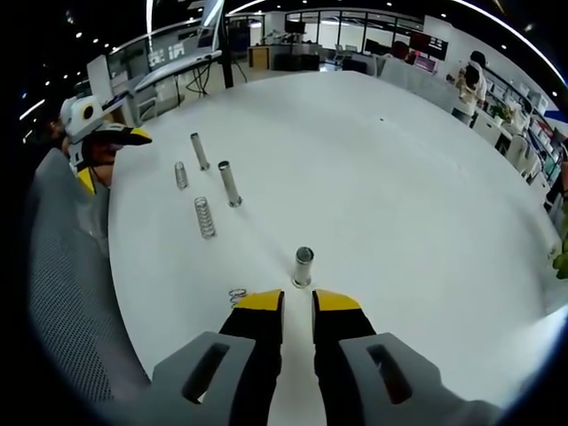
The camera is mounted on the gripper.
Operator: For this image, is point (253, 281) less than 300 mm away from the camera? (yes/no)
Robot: Yes.
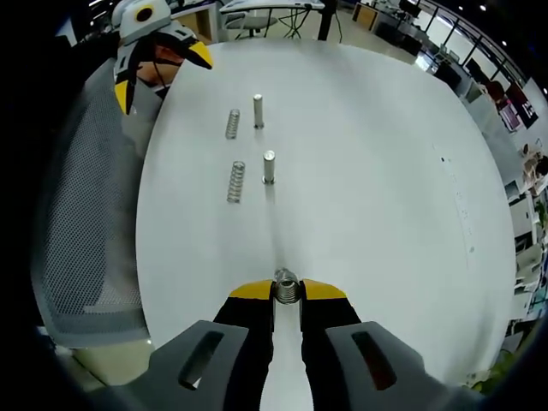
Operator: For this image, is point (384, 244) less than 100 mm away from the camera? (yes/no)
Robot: No.
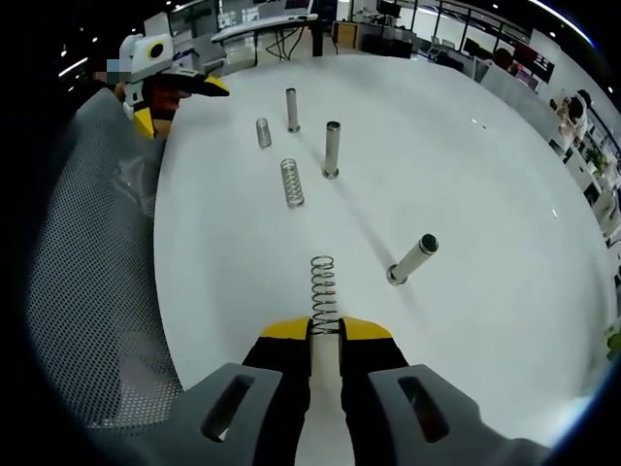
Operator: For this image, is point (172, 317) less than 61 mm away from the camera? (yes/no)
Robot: No.
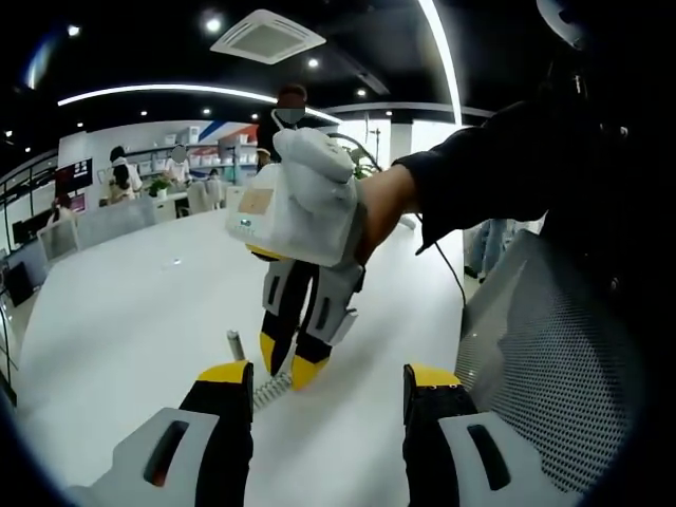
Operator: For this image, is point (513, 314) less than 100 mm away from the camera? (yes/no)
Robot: No.
